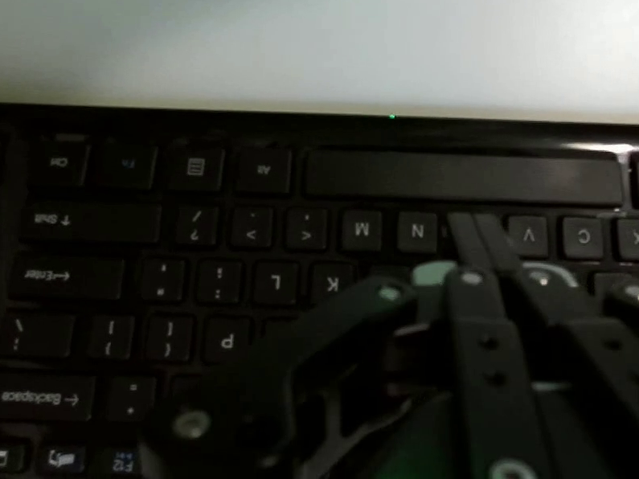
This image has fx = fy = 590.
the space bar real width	17 mm
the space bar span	110 mm
